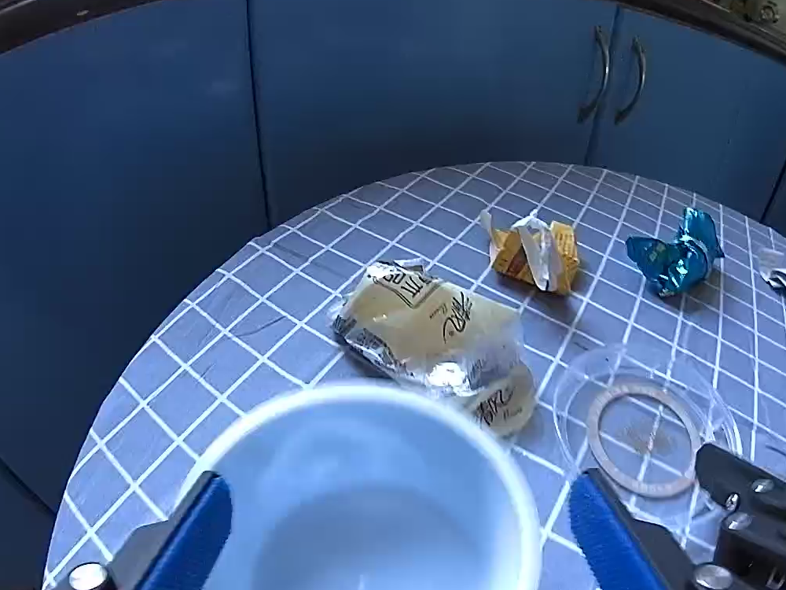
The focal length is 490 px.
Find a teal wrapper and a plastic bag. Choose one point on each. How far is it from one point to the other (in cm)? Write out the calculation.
Teal wrapper: pixel (682, 263), depth ≈ 23.6 cm
Plastic bag: pixel (446, 341), depth ≈ 18.4 cm
Difference across the image ≈ 14.9 cm
Depth difference = 23.6 − 18.4 = 5.2 cm
Total distance = √(difference across the image² + depth difference²) = √(14.9² + 5.2²) = 15.8 cm
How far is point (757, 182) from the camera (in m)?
0.758
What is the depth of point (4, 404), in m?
0.354
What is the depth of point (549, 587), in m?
0.142
